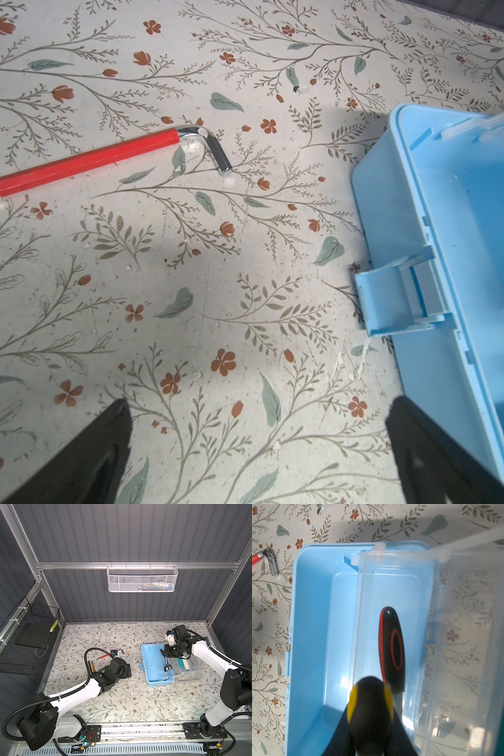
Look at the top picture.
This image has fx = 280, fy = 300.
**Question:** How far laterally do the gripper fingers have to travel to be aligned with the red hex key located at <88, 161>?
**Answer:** Left by 12.3 cm.

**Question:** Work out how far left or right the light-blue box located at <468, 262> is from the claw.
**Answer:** Right by 20.8 cm.

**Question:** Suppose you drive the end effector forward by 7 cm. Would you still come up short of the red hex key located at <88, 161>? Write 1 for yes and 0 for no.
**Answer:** 1

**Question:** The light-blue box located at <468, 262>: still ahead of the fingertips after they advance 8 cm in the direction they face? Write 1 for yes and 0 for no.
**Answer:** 1

